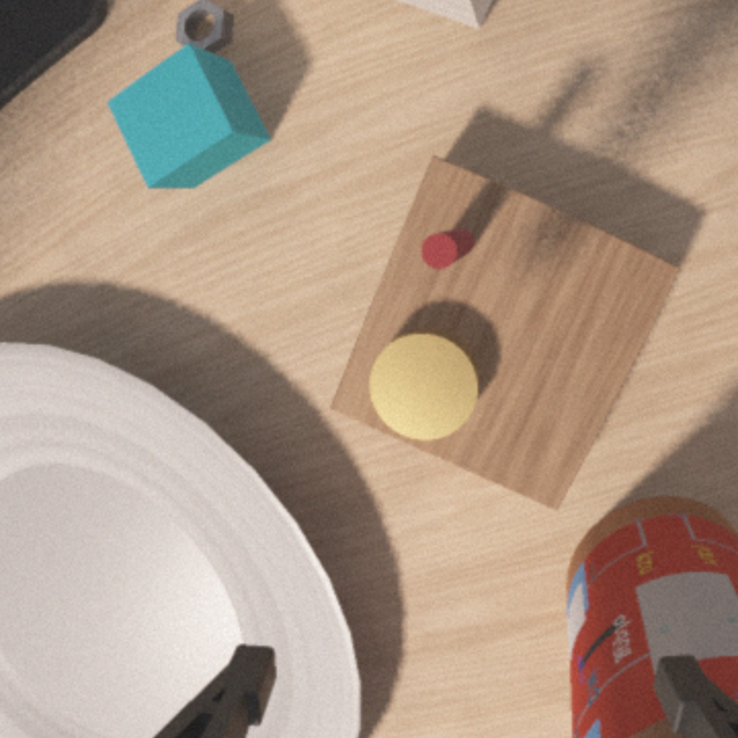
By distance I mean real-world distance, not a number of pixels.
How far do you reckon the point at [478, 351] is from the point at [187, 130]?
10.2 cm
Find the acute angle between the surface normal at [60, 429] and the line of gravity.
21°
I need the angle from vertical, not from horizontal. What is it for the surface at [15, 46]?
90°
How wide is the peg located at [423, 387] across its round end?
2.9 cm
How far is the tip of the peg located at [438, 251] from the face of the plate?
4.5 cm
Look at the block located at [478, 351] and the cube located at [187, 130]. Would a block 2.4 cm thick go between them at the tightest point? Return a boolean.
true
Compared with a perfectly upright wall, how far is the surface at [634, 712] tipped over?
0°
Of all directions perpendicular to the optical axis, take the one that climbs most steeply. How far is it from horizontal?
18°
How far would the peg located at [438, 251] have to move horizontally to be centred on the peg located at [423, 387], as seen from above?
3.9 cm
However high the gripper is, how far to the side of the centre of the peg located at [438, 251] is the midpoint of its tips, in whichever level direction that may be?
7.3 cm
